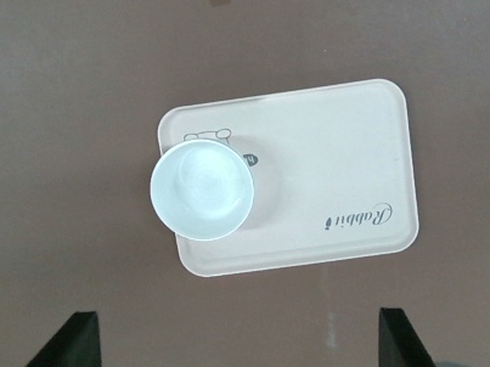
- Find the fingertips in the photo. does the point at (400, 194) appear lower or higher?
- The point at (400, 194) is higher in the photo.
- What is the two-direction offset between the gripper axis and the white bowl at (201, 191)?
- It's 7.7cm left and 3.7cm down.
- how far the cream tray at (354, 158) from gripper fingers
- I estimate 43.7cm.
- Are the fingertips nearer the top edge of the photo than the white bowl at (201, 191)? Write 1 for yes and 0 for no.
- 0.
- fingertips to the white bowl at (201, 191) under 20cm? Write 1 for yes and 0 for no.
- 0
